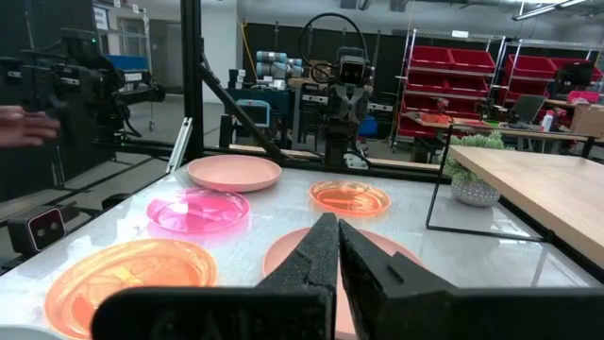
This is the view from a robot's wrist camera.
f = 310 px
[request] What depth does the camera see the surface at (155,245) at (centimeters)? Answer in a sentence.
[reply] Seen from the camera, the surface at (155,245) lies at a depth of 37.9 cm.
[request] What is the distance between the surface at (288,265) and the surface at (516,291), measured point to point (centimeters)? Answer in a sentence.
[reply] The segment joining the surface at (288,265) and the surface at (516,291) has a length of 4.4 cm.
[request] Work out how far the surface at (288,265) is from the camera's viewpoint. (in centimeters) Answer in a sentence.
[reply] The z-distance from the camera to the surface at (288,265) is 6.8 cm.
